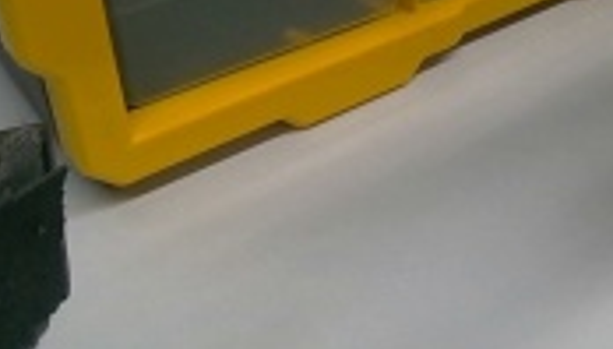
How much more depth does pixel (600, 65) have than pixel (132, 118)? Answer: About 2.3in.
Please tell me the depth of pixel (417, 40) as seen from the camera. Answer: About 11.2in.
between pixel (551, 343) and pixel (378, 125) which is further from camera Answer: Pixel (378, 125).
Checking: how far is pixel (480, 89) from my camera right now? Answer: About 11.5in.
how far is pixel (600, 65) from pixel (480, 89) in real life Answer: About 2.1in.
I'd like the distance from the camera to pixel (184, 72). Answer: About 9.9in.
